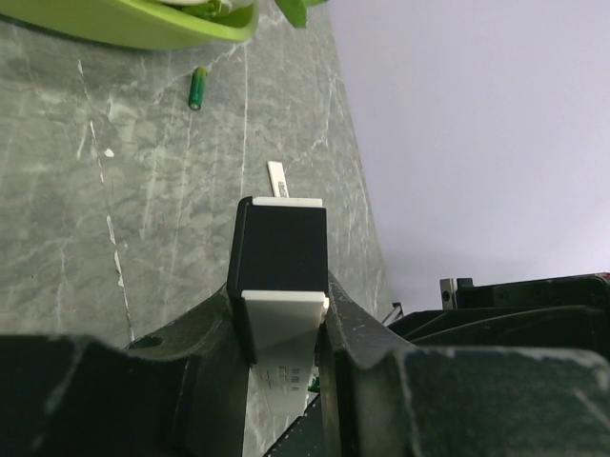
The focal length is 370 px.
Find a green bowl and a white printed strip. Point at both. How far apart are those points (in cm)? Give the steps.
Green bowl: at (98, 21), depth: about 20.6 cm
White printed strip: at (276, 168), depth: about 43.3 cm
Difference in the image plane: about 9.5 cm
Depth difference = 43.3 - 20.6 = 22.7 cm
Straight-line distance = sqrt(difference in the image plane^2 + depth difference^2) = sqrt(9.5^2 + 22.7^2) = 24.6 cm
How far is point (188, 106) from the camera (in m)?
0.323
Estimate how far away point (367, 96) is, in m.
0.797
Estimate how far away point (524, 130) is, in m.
0.673
